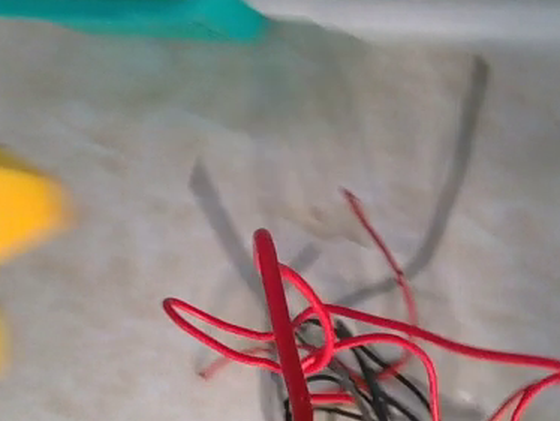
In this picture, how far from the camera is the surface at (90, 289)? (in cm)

45.6 cm

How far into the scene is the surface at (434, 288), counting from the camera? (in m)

0.341 m

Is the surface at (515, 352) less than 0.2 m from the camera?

No

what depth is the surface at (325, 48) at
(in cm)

41.6 cm

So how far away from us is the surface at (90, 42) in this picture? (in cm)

52.7 cm

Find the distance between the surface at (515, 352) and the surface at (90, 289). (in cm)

31.0 cm

